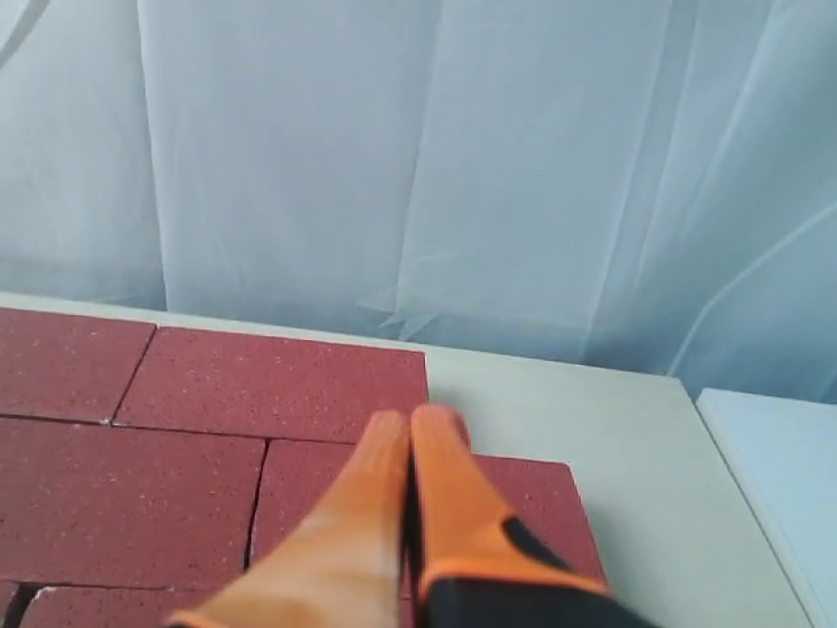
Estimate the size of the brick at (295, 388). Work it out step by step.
Physical span ≈ 23.5 cm
Edge pixels: (136, 375), (425, 399)
Span in the image = √((425 − 136)² + (399 − 375)²) = 290 px
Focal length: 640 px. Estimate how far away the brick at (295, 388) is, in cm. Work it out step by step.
Distance = focal length × physical span / span in the image = 640 × 23.5 / 290 = 51.9 cm
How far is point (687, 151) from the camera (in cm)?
59.4
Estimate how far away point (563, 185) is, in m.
0.61
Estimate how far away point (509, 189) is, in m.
0.62
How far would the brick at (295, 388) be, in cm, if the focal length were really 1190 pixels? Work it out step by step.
Distance = focal length × physical span / span in the image = 1190 × 23.5 / 290 = 96.4 cm
